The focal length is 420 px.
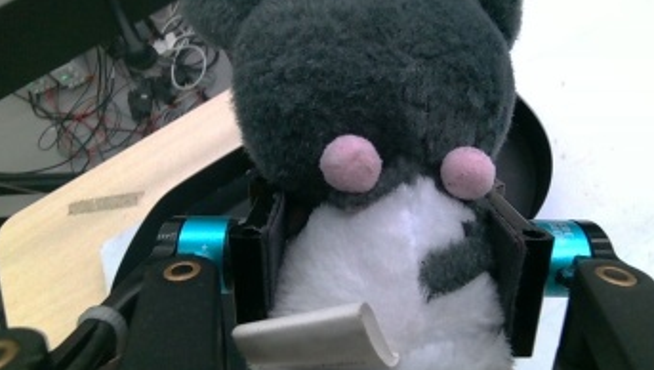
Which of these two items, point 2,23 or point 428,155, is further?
point 2,23

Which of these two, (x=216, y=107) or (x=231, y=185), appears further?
(x=216, y=107)

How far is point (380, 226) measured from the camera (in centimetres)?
7.9

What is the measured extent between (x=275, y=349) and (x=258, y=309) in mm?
13

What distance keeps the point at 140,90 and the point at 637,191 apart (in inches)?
48.18

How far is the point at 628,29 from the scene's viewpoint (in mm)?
313

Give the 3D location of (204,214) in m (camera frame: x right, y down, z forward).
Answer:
(-0.087, 0.021, 0.296)

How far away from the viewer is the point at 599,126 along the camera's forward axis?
0.929ft

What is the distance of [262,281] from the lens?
0.080 m

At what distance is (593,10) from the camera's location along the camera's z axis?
1.069 ft

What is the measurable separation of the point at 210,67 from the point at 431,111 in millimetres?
1240

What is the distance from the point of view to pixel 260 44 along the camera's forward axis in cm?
7.9

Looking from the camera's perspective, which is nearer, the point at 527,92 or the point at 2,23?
the point at 2,23

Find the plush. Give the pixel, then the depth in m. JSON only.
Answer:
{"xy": [376, 132], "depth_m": 0.078}

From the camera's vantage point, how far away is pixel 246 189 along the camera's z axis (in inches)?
11.85

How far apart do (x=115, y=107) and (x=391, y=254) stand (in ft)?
4.271

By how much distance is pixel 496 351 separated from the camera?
7.9 centimetres

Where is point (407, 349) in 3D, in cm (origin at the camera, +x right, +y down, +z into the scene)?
(1.4, 2.9, 7.3)
